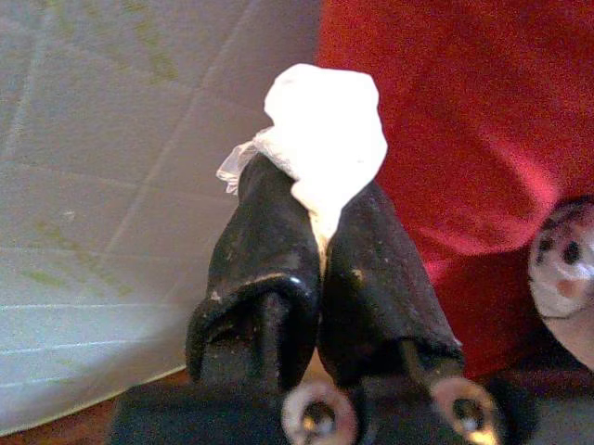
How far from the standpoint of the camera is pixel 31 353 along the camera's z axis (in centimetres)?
45.4

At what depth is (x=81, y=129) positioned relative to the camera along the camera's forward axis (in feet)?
0.838

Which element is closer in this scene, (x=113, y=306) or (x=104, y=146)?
(x=104, y=146)

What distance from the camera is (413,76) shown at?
125mm

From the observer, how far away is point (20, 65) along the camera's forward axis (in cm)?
21.4

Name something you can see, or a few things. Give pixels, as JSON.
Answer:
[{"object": "crumpled white tissue", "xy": [325, 135]}]

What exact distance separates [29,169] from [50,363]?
34.7 cm

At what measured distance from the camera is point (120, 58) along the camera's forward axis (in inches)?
9.02

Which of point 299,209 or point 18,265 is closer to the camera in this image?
point 299,209

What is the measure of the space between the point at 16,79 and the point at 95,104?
0.137 feet

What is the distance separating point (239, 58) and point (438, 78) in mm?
170

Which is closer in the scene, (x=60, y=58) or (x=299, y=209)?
(x=299, y=209)

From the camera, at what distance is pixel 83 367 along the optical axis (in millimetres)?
534

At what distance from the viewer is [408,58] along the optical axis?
121 millimetres

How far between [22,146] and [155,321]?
31.3cm

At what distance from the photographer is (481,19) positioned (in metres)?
0.105

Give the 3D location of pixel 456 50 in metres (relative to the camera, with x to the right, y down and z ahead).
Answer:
(0.049, -0.051, 0.114)

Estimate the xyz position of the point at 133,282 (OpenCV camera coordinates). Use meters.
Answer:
(-0.180, 0.071, 0.414)
